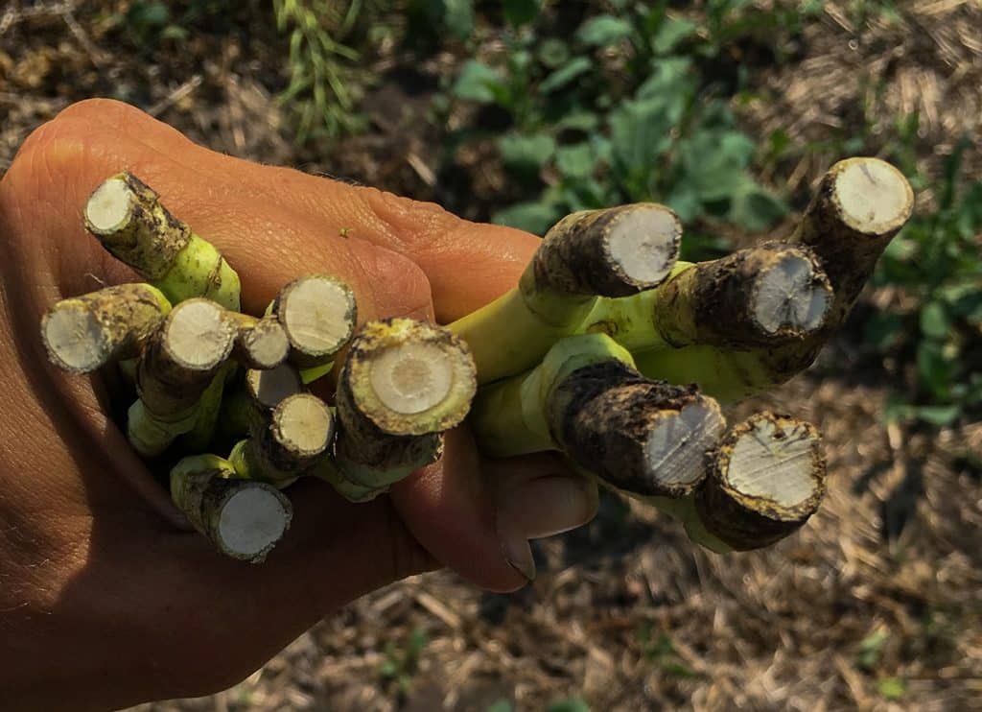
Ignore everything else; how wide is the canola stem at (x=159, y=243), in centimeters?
1.1 centimetres
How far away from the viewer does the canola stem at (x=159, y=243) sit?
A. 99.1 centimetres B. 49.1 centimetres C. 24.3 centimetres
C
